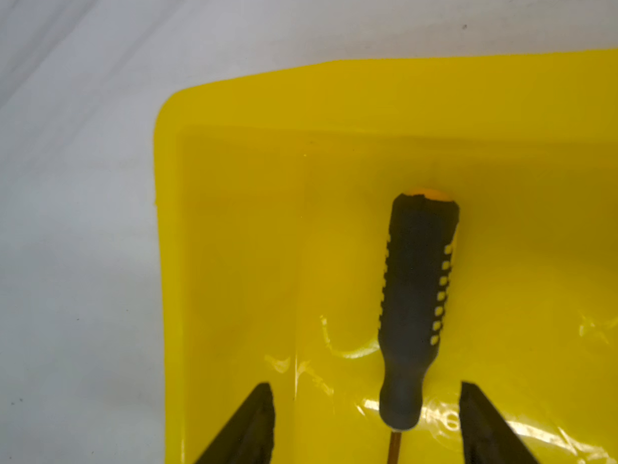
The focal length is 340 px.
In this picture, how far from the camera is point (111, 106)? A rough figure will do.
The z-distance from the camera to point (111, 106) is 0.22 m.
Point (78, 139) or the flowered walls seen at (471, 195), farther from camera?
I'd need a view that shows the flowered walls, and this one doesn't.
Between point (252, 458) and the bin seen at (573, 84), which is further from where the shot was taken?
Between the bin seen at (573, 84) and point (252, 458), the one lying at greater depth is point (252, 458).
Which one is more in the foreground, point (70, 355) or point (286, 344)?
Of point (70, 355) and point (286, 344), nearest the camera position is point (286, 344).
